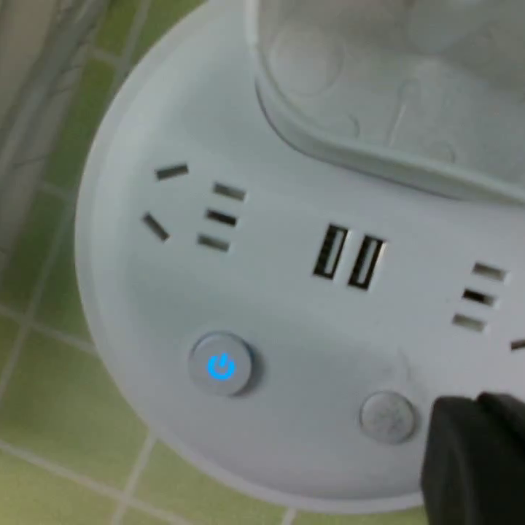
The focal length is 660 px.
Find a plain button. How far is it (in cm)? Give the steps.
Position in the image: (386, 417)
Opposite edges: (361, 408), (416, 427)
Apparent size = √((416 - 361)² + (427 - 408)²) = 58 px
True size ≈ 1.4 cm
Distance from the camera = focal length × true size / apparent size = 660 × 1.4 / 58 = 15.9 cm
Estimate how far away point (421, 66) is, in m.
0.148
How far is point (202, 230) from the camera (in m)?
0.156
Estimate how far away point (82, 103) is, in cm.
18.3
